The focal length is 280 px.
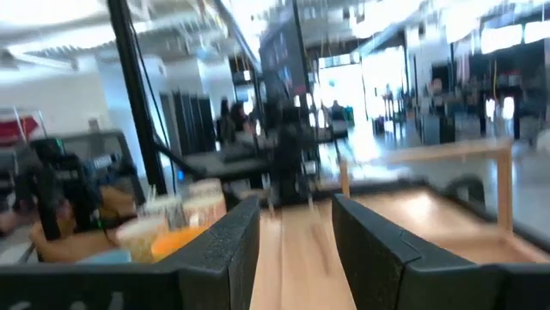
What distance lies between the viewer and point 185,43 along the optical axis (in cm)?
415.5

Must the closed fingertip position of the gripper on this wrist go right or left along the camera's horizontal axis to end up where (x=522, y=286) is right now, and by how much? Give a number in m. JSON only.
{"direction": "right", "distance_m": 0.022}

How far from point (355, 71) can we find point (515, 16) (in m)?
2.011

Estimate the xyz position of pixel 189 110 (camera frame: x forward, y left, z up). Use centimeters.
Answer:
(379.5, 112.1, 61.7)

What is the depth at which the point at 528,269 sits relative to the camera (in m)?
0.035

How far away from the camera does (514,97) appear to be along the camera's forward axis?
3.595 m

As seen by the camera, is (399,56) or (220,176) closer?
(220,176)

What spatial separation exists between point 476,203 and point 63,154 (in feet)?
3.161

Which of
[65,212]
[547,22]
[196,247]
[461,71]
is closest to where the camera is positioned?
[196,247]

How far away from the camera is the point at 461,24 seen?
392.6cm

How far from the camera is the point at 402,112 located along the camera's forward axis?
4477 mm

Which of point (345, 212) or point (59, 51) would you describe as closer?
point (345, 212)

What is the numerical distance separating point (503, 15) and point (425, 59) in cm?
100.3

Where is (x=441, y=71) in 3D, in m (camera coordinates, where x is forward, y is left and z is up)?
(4.203, -2.563, 1.274)

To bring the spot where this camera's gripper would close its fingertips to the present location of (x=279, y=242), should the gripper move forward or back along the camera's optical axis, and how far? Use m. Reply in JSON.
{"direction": "forward", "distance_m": 0.438}

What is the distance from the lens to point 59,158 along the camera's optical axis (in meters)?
0.699

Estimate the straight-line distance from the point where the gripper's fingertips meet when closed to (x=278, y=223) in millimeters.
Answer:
551

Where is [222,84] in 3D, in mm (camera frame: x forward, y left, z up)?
(4348, 776, 1106)

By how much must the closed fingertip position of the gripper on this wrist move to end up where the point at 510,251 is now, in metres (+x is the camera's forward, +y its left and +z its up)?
(0.292, -0.335, -0.120)

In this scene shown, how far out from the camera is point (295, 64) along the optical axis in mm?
1156

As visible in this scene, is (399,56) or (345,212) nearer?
(345,212)

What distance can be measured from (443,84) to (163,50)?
13.833 ft

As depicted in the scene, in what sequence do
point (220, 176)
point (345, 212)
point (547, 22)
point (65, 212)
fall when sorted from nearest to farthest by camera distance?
point (345, 212) → point (65, 212) → point (220, 176) → point (547, 22)

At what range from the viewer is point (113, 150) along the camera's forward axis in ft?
4.181

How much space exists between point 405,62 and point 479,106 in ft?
4.051

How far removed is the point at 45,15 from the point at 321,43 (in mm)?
3734

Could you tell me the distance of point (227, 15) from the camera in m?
3.768
